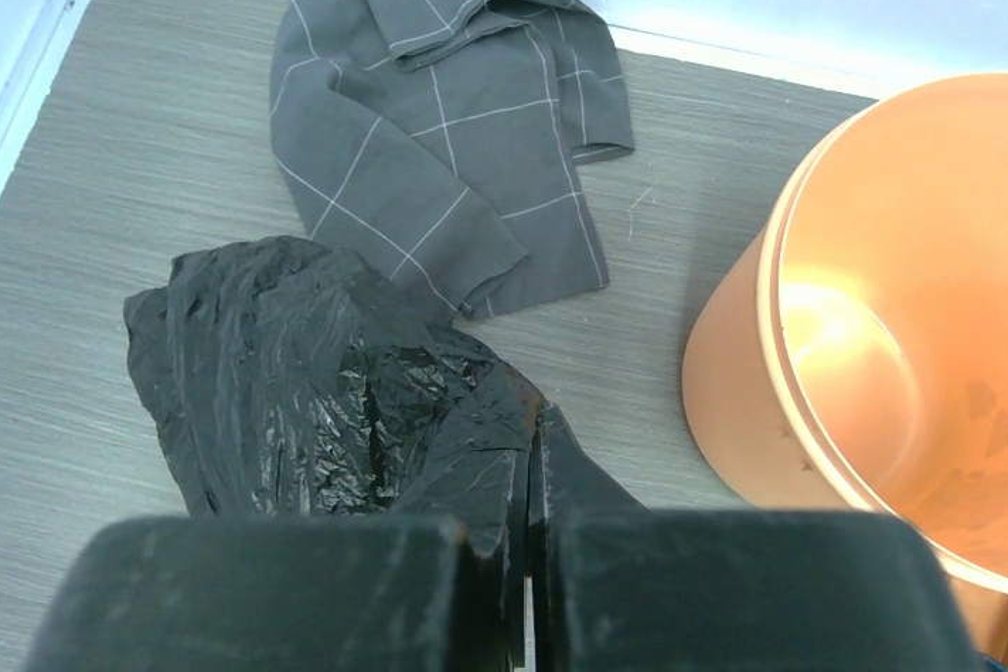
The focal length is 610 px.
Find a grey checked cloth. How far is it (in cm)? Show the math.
Position in the image: (448, 92)
Endpoints: (276, 157), (612, 157)
Apparent size = 612 − 276 = 336 px
Real size ≈ 28.2 cm
Depth = focal length × real size ÷ apparent size = 610 × 28.2 ÷ 336 = 51.2 cm
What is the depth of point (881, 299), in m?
0.50
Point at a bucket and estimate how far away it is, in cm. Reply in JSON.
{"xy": [919, 350], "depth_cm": 49.2}
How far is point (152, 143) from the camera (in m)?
0.54
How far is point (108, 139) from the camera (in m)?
0.54
